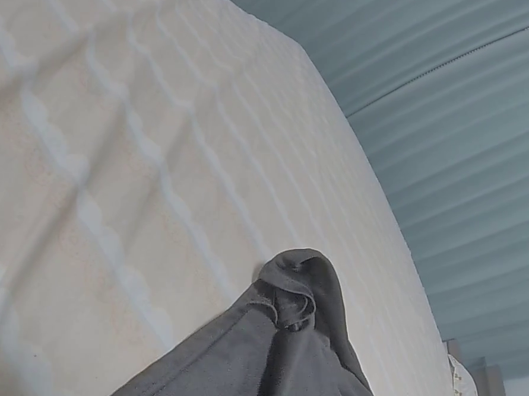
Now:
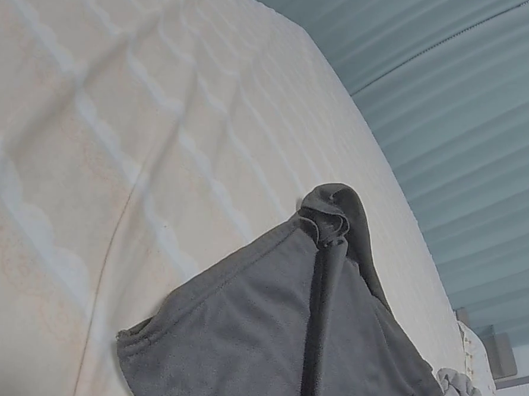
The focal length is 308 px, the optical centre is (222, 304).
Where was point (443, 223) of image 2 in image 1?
[439, 252]
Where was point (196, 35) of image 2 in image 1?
[143, 55]
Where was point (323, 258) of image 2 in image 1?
[279, 346]
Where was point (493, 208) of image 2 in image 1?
[490, 238]
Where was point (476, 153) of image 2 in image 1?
[475, 181]
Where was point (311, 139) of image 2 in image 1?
[288, 178]
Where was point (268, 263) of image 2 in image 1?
[192, 377]
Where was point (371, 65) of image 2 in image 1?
[371, 84]
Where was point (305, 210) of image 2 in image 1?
[262, 285]
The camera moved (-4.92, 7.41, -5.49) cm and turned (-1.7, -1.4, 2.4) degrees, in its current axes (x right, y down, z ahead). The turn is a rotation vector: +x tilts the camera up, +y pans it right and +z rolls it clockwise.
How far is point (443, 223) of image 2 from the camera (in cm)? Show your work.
Match in image 1: (439, 252)
Lens distortion: too large to triangulate
Estimated depth ≈ 133.6 cm
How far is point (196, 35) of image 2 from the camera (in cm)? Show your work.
Match in image 1: (143, 55)
Lens distortion: too large to triangulate
Estimated depth ≈ 28.8 cm
